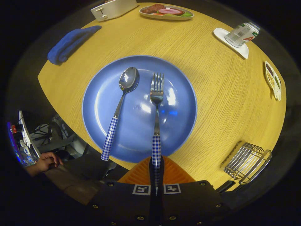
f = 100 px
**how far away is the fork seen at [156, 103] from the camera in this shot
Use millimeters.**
about 167 mm

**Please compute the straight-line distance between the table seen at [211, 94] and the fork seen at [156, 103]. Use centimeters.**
about 11.4 cm

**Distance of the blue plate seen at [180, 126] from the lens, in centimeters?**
about 16.6 cm

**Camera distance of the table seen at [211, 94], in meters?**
about 0.176 m

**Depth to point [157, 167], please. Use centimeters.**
about 10.9 cm

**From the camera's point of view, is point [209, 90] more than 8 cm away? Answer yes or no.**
yes

